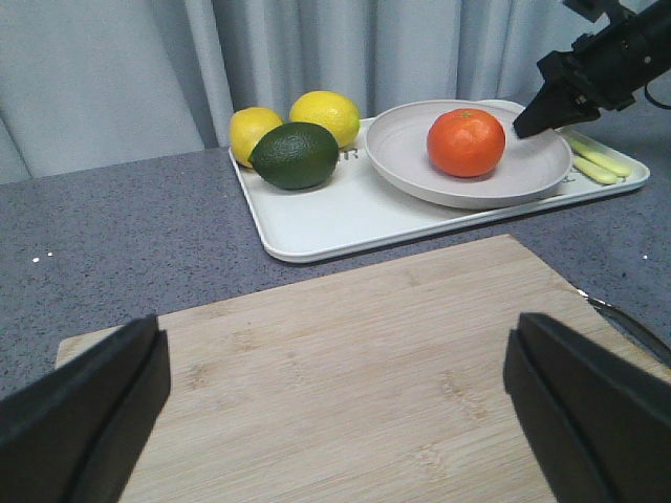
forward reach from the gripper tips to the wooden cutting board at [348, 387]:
13.7 cm.
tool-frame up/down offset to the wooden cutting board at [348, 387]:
Down by 10.7 cm.
